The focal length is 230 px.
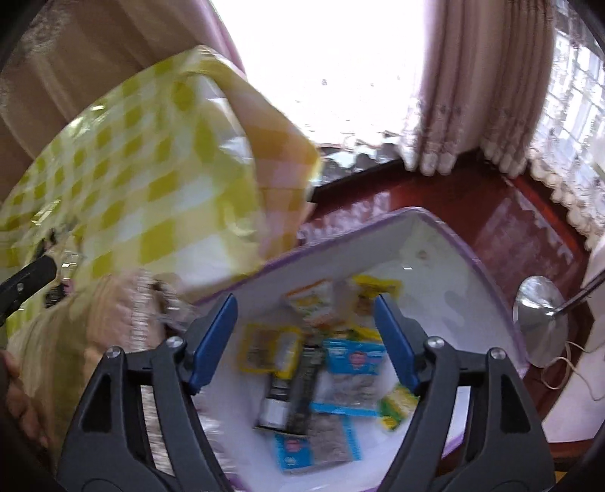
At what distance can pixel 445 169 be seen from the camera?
97.2 centimetres

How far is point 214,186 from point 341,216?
0.845 metres

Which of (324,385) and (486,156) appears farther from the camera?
(486,156)

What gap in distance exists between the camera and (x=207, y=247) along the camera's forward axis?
226 millimetres

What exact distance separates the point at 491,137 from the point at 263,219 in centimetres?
143.8

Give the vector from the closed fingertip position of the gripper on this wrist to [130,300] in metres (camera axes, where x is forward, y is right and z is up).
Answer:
(0.024, -0.151, -0.016)

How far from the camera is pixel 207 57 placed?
9.75 inches

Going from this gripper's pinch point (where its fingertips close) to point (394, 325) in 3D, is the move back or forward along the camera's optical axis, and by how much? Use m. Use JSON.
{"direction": "back", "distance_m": 0.042}

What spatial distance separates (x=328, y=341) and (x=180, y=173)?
313 mm

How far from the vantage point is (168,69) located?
0.408m

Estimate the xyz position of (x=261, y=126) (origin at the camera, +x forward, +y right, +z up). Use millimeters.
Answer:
(341, -70, 180)

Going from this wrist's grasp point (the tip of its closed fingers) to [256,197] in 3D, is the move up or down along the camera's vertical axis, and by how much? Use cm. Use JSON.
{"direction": "up", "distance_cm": 8.0}

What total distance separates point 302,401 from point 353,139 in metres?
1.043

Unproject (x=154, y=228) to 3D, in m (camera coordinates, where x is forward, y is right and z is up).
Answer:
(0.252, -0.192, 0.012)

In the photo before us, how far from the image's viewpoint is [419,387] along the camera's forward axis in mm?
62

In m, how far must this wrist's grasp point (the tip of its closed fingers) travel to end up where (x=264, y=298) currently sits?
0.167

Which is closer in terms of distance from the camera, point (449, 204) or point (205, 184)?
point (205, 184)

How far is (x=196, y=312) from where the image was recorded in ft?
0.695

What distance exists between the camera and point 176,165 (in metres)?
0.318

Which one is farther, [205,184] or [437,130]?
[437,130]

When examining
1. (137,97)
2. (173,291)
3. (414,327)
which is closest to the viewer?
(414,327)

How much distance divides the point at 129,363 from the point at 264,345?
0.240m

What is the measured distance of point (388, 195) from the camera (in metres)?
1.094

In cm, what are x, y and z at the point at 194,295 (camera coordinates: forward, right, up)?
(20.5, -10.8, -5.5)

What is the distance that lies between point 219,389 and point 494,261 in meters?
1.148

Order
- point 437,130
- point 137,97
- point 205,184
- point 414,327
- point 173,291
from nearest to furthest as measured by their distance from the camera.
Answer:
point 414,327 → point 173,291 → point 205,184 → point 137,97 → point 437,130

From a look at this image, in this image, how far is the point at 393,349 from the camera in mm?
87
